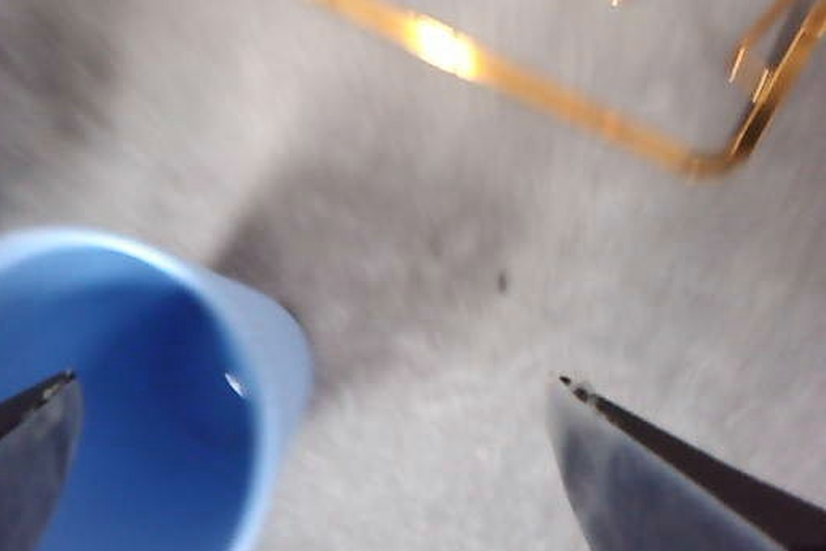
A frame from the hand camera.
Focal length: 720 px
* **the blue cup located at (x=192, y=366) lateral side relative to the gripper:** left
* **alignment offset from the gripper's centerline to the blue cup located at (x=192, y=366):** left 46 mm; down 53 mm
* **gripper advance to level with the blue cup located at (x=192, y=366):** 101 mm
